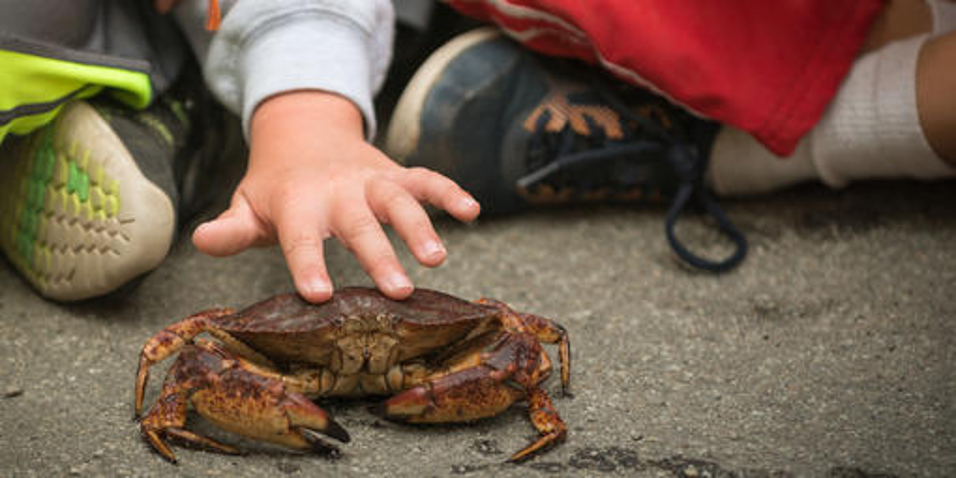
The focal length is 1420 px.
Input: Using depth, how far is the sneaker at 553,137 from the point at 587,235?
Output: 5.0 centimeters
Input: What's the depth to the sneaker at 553,137?
Output: 68.0 centimeters
Input: ok so the point at 587,235 and the point at 4,64, which one is further away from the camera in this shot
Output: the point at 587,235
Input: How far back from the lens is the point at 83,98?
Output: 61.0 centimeters
